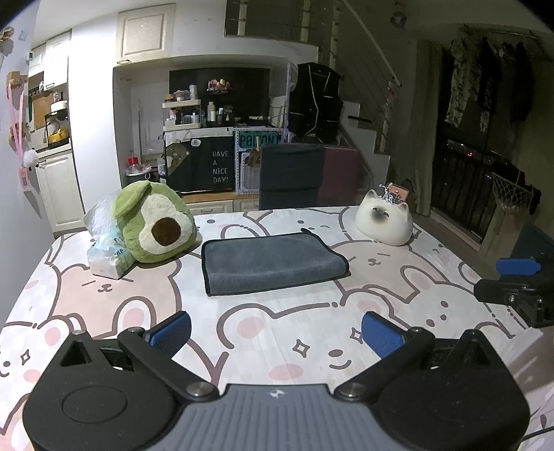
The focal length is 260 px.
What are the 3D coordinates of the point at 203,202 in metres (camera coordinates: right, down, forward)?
(-0.640, -0.450, 2.180)

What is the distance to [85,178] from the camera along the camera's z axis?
68.00 inches

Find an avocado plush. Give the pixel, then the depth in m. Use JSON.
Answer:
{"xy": [156, 222], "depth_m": 0.517}

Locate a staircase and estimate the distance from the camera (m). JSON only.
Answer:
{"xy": [374, 139], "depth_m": 2.251}

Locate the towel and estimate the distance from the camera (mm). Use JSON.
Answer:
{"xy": [274, 262], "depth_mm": 557}

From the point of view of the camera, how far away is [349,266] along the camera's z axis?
57.9 centimetres

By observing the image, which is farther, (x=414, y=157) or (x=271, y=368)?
(x=414, y=157)

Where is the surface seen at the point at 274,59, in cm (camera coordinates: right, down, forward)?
(-1.4, -163.2, 173.9)

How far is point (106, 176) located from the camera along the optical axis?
1.788 m

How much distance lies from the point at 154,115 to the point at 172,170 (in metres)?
0.645

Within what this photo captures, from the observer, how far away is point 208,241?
60.9cm

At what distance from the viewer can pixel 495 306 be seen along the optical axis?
46.1 cm

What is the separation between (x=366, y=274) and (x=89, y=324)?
1.918 feet

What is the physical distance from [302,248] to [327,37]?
214.3 cm

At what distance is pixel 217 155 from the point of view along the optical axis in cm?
208.4

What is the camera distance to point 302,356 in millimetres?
374

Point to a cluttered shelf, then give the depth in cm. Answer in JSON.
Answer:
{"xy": [184, 115], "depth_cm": 187.1}

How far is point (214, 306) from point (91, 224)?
0.320 metres

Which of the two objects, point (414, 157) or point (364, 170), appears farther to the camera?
point (414, 157)

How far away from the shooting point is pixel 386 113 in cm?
214.5

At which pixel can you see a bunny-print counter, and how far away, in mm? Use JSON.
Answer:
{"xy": [277, 330], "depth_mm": 417}

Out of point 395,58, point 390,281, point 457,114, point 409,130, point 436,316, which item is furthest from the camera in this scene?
point 409,130
